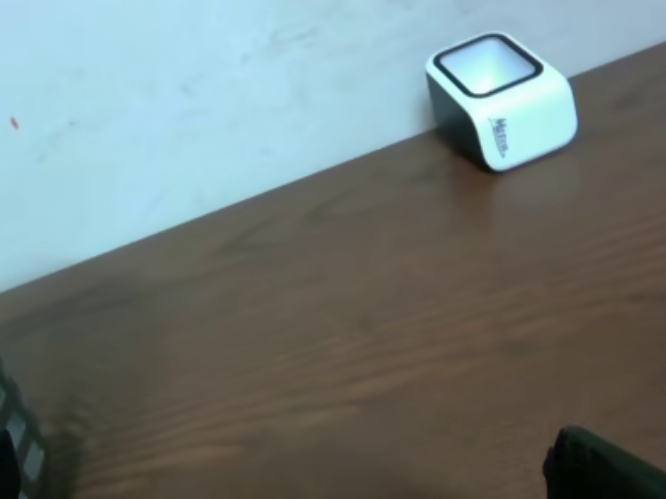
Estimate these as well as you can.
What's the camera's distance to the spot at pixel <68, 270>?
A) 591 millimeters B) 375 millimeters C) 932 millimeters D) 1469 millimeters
A) 591 millimeters
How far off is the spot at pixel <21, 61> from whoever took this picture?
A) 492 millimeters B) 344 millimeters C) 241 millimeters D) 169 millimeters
A) 492 millimeters
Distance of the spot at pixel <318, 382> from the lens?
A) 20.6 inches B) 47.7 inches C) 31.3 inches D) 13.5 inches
D) 13.5 inches
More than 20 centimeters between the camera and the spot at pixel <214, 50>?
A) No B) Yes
B) Yes
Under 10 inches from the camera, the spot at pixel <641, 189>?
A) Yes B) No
B) No
